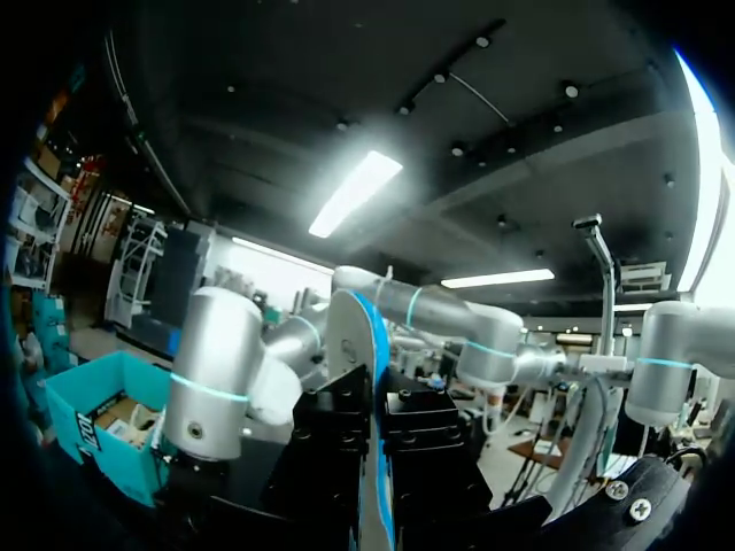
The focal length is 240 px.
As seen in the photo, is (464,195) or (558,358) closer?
(558,358)

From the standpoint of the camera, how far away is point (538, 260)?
3428 millimetres

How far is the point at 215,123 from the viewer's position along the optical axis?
203.6cm

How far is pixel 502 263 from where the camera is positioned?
12.562 feet

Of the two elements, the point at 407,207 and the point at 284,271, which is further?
the point at 284,271

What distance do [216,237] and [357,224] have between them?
3093mm

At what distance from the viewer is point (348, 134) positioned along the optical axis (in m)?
2.189

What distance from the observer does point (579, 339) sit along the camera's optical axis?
398.5 cm

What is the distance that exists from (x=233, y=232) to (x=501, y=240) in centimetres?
486.0

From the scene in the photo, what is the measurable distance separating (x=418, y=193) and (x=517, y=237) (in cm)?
161.2

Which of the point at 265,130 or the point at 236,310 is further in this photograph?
the point at 265,130

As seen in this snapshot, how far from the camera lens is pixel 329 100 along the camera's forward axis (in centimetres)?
178.6

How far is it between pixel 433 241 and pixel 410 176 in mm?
1393

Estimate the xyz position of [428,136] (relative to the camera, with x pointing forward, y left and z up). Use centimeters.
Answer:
(200.0, -52.8, 141.8)

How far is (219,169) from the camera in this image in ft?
9.610

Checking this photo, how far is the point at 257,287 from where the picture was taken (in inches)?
177.72

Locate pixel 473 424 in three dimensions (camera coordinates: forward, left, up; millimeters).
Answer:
(1795, -900, -1283)
